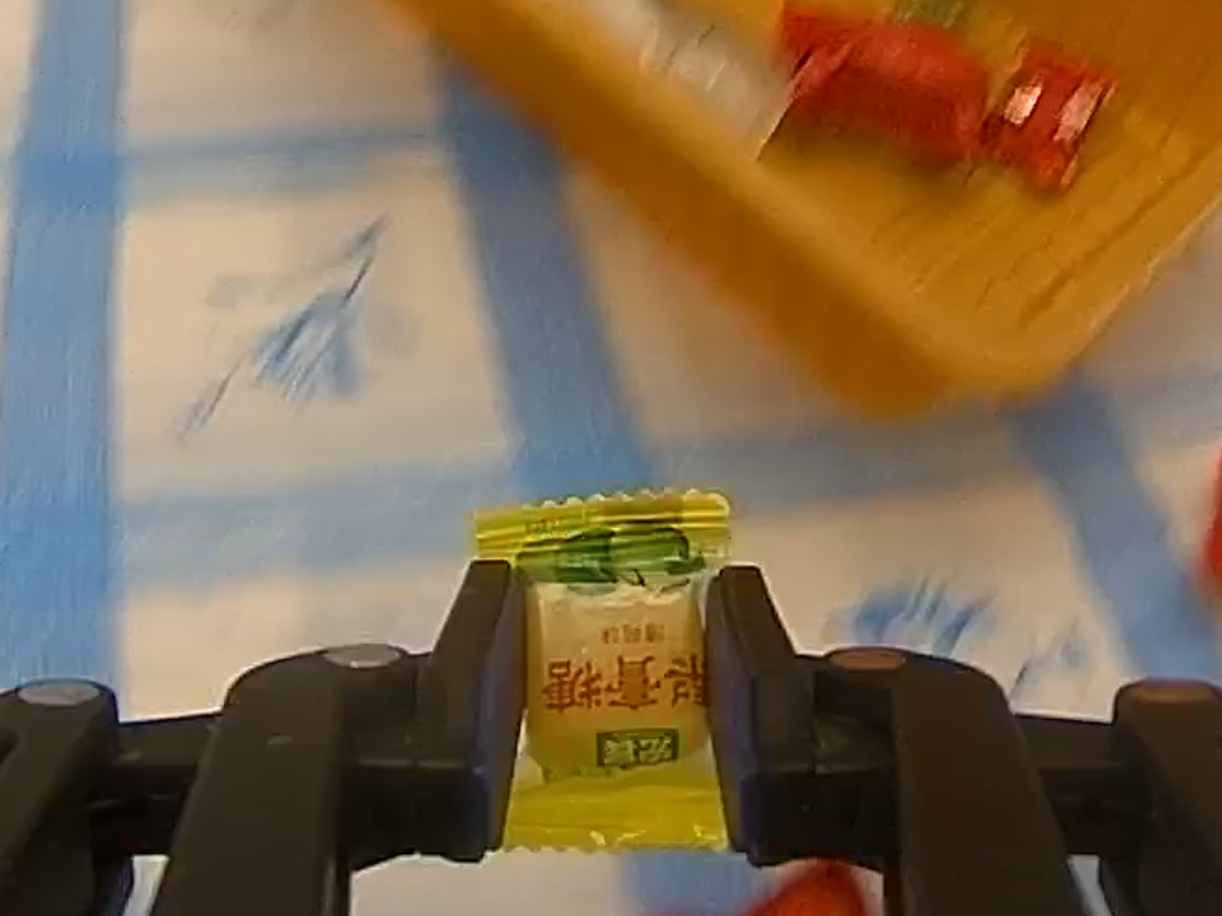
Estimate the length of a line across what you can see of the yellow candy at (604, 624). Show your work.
Actual span ≈ 3.9 cm
Edges: (601, 496), (610, 851)
Apparent span = √((610 - 601)² + (851 - 496)²) = 355 px
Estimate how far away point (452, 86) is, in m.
0.39
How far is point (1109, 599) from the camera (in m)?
0.30
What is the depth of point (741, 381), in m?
0.33
